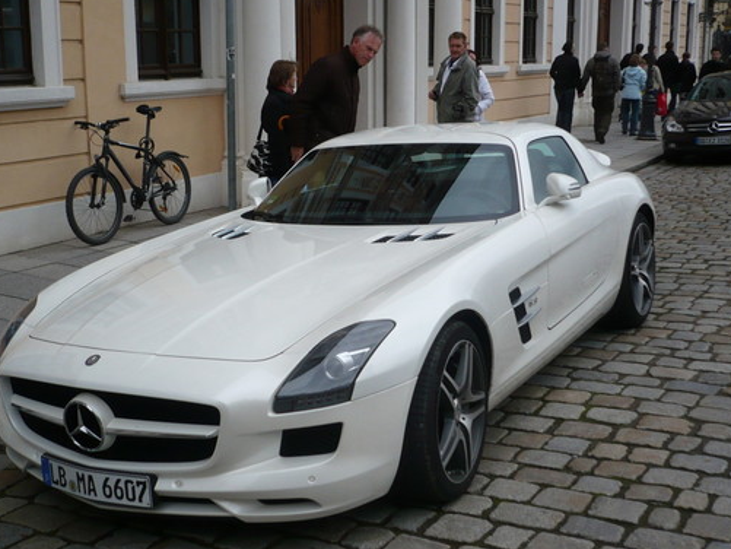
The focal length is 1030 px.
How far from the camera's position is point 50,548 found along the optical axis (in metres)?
3.73

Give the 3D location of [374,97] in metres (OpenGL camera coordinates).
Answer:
(0.13, 2.66, -15.47)

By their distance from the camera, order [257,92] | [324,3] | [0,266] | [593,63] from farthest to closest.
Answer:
[593,63] > [324,3] > [257,92] > [0,266]

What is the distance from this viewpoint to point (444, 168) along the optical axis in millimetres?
5276

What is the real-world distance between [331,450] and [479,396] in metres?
0.88

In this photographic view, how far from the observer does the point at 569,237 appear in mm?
5328

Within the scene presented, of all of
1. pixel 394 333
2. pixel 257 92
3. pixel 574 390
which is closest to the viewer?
pixel 394 333

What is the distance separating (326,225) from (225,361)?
1.62 m

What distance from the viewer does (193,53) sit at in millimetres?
11506

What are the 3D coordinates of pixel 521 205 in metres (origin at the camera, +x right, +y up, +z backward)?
(0.77, 0.34, -5.12)

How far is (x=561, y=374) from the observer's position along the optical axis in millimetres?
5707

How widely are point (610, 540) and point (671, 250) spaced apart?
242 inches

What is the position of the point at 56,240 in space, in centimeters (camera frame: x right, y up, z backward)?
(-287, 32, -949)

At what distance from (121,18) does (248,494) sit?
25.4ft

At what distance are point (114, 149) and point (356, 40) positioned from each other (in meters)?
3.40

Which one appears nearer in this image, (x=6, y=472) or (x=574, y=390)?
(x=6, y=472)

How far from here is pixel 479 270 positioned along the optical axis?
4333mm

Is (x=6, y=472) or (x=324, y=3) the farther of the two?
(x=324, y=3)

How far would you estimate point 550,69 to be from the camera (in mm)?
20465

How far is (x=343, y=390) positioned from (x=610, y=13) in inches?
1016

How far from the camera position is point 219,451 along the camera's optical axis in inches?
135

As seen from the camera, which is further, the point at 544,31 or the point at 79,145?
the point at 544,31

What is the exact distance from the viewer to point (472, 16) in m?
18.3
